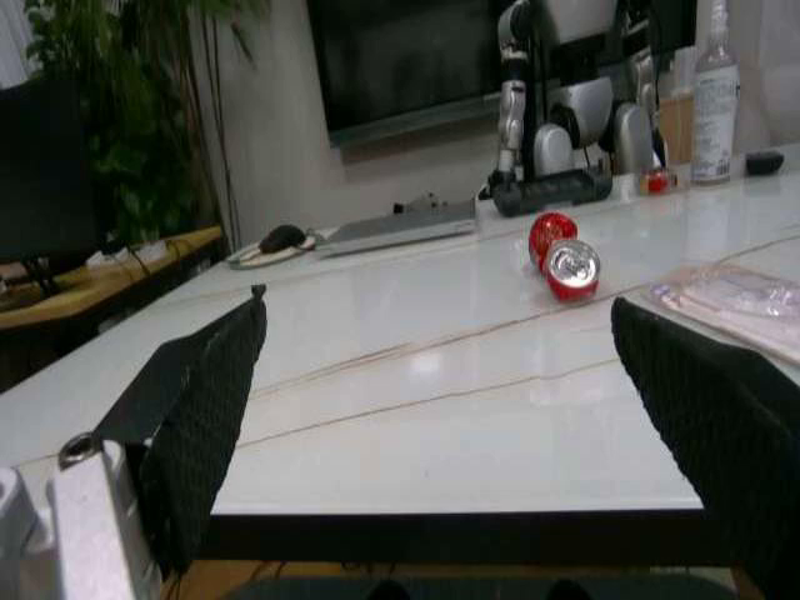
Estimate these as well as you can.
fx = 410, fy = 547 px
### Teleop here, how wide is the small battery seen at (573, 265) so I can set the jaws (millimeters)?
~53 mm

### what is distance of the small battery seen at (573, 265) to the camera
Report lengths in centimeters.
~41.3 cm

